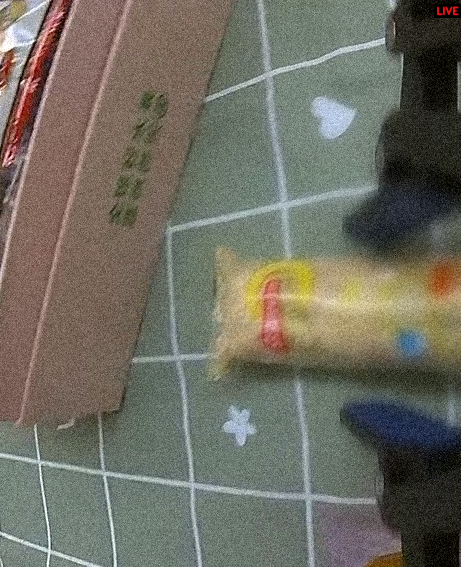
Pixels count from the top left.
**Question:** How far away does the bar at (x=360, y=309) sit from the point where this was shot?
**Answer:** 14.7 centimeters

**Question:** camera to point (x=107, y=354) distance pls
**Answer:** 21.0 centimeters

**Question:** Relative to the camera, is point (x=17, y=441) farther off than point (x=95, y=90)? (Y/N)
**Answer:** Y

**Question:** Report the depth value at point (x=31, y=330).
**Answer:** 17.8 centimeters

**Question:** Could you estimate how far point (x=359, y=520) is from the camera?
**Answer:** 16.6 centimeters

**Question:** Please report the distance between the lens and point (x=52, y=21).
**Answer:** 23.5 centimeters

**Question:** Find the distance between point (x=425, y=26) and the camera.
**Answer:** 7.7 centimeters

